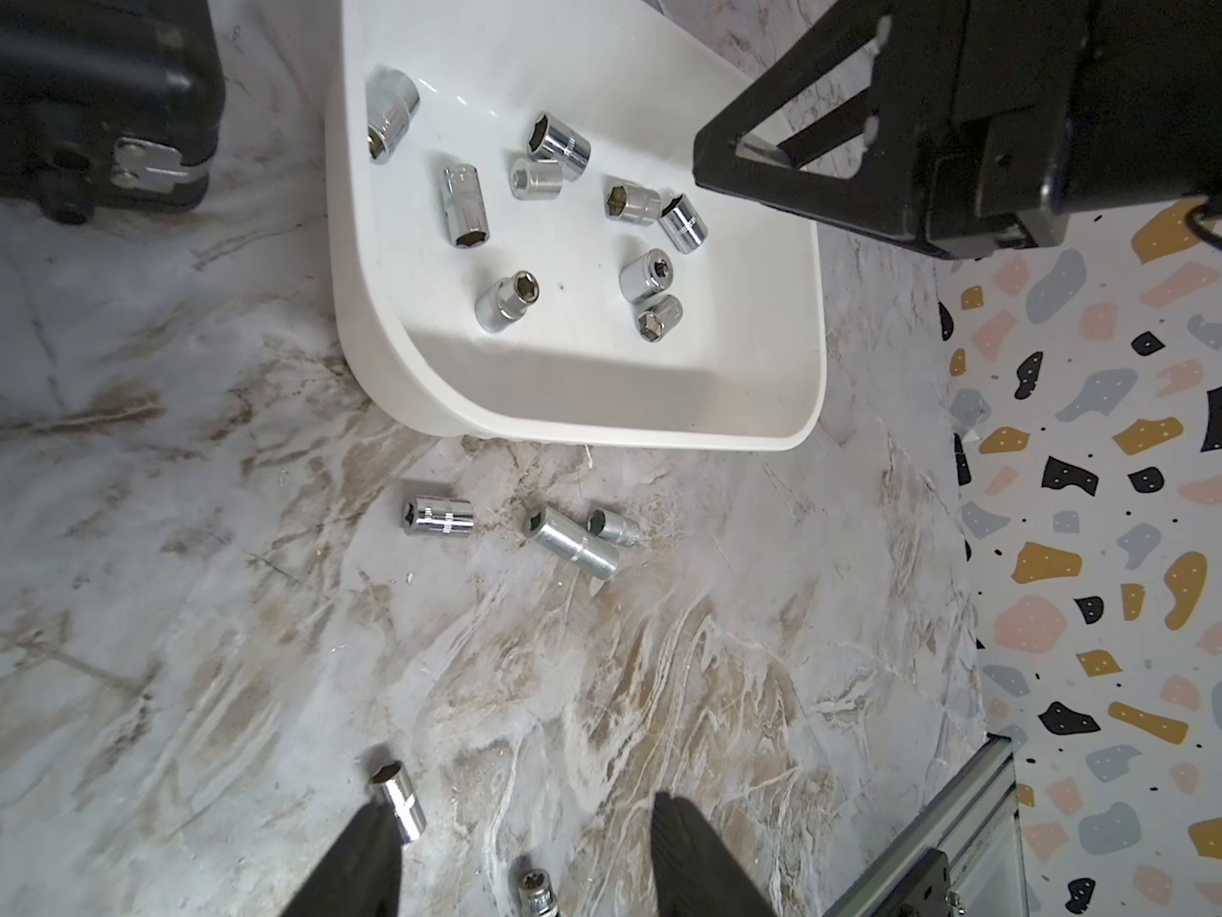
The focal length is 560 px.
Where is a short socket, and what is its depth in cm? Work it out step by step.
Position in the image: (557, 141)
Edges: (532, 130), (587, 163)
Size in the image = sqrt((587 - 532)**2 + (163 - 130)**2) = 64 px
Physical size ~ 2.9 cm
Distance = focal length * physical size / size in the image = 560 * 2.9 / 64 = 25.4 cm
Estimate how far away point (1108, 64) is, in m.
0.125
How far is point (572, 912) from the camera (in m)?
0.253
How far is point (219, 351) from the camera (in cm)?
18.5
